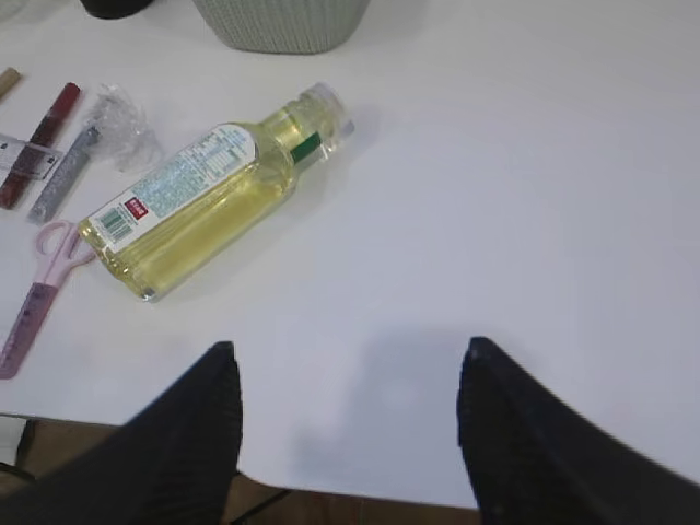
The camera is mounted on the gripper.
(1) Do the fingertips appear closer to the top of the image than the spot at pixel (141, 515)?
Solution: Yes.
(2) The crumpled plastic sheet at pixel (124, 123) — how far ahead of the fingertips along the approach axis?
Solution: 354 mm in the pointing direction.
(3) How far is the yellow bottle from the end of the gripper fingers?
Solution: Distance is 260 mm.
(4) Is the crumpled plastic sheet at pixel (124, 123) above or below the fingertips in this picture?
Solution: The crumpled plastic sheet at pixel (124, 123) appears above the fingertips in the picture.
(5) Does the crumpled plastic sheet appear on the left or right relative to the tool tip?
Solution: From what I can see, left.
